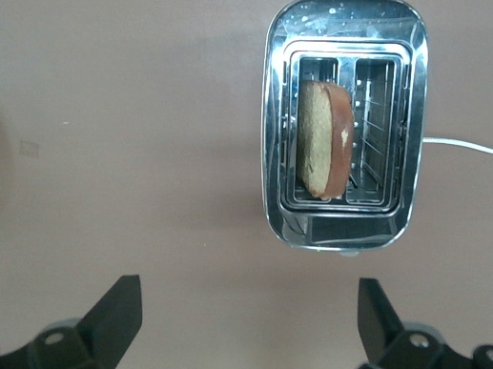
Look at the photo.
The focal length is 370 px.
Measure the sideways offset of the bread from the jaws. Approximately 5.3 centimeters to the right.
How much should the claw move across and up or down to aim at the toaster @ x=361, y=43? The offset is 8.8 centimeters to the right and 13.7 centimeters up.
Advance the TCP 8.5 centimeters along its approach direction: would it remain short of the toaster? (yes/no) Yes
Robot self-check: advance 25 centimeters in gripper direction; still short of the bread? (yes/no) No
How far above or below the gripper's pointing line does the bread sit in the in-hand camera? A correction of 7.1 centimeters up.
